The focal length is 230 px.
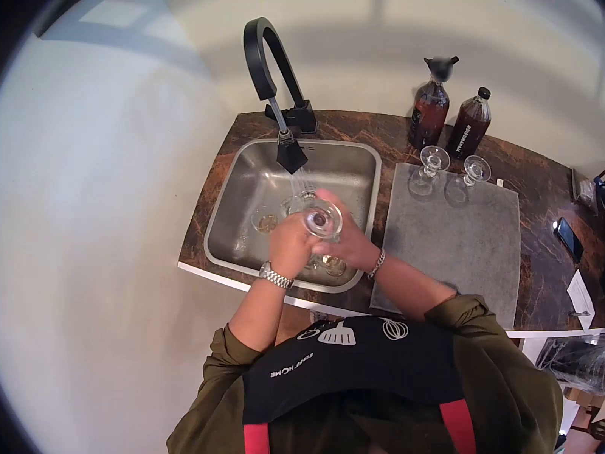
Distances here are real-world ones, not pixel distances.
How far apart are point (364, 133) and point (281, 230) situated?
17.61 inches

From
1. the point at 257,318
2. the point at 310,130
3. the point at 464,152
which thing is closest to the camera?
the point at 257,318

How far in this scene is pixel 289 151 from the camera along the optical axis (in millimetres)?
450

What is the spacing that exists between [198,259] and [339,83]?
0.66 metres

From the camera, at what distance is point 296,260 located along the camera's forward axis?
0.37 meters

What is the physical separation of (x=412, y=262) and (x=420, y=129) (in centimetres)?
35.0

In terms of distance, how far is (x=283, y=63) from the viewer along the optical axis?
44.5 centimetres

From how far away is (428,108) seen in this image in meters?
0.44

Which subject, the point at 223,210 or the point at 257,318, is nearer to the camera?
the point at 257,318

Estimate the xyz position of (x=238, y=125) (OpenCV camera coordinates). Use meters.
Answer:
(-0.247, -0.381, 0.797)

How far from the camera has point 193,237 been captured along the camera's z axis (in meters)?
0.68

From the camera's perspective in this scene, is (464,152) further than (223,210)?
No

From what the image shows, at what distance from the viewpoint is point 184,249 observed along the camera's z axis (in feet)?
2.23

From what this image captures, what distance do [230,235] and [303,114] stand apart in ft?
1.50

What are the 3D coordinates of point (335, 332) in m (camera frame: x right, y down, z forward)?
(0.042, 0.139, 0.284)

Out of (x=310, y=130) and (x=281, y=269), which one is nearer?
(x=281, y=269)

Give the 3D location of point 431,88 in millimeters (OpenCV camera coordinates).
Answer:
(281, -321, 399)

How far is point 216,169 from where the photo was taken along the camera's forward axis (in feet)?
2.45

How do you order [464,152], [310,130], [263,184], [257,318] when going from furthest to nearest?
1. [263,184]
2. [310,130]
3. [464,152]
4. [257,318]

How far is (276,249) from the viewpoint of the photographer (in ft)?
1.22

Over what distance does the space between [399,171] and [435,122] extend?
17.1 centimetres

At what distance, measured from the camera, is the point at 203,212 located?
0.69 m

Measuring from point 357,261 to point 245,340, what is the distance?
0.723 feet
